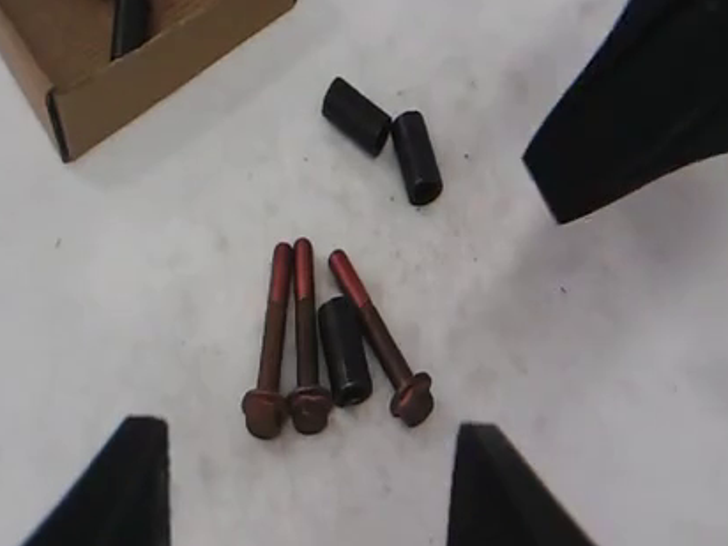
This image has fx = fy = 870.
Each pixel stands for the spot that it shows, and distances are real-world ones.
(1) distance from point (234,20) to point (635,449)?
Solution: roughly 0.264m
(2) From the camera, how far is point (0,191)?
Solution: Its depth is about 0.383m.
(3) Depth to point (283,508), please.
Solution: It's about 0.326m away.
